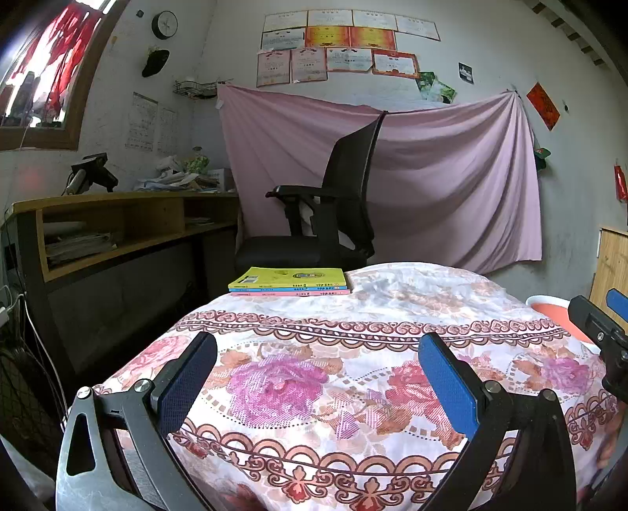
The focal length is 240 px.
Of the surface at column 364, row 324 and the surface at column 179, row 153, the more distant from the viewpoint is the surface at column 179, row 153.
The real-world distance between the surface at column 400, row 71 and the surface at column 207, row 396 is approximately 1.586 m.
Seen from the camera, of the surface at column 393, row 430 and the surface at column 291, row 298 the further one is the surface at column 291, row 298.
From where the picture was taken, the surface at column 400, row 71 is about 0.990 m away.
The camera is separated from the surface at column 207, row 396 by 0.162 m.
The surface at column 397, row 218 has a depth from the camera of 1.142 m.
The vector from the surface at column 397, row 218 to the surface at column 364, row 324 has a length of 0.983 m.
